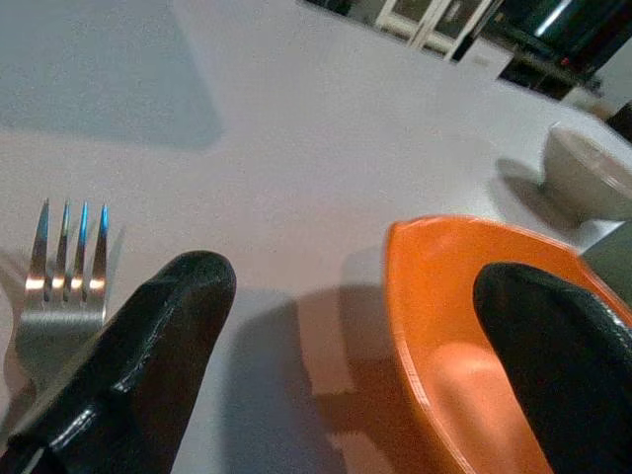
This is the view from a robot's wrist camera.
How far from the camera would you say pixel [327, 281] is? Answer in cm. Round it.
21
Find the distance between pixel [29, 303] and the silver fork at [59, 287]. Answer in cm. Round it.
1
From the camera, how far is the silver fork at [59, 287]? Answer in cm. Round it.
13
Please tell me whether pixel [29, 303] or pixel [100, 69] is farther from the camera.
pixel [100, 69]
